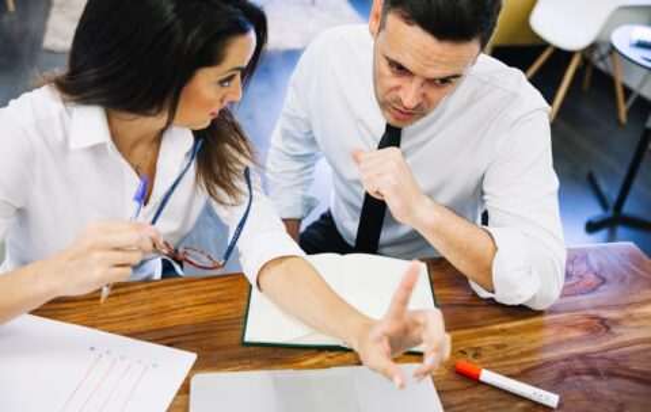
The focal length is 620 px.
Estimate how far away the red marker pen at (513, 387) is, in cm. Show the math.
Edges: (454, 365), (558, 402)
Physical size across the line of sight ≈ 17.4 cm
Size in pixels = √((558 − 454)² + (402 − 365)²) = 110 px
Depth = focal length × physical size ÷ size in pixels = 620 × 17.4 ÷ 110 = 98.1 cm
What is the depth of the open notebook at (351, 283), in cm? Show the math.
Edges: (247, 300), (436, 306)
Physical size across the line of sight ≈ 33.8 cm
Size in pixels = √((436 − 247)² + (306 − 300)²) = 189 px
Depth = focal length × physical size ÷ size in pixels = 620 × 33.8 ÷ 189 = 110.9 cm
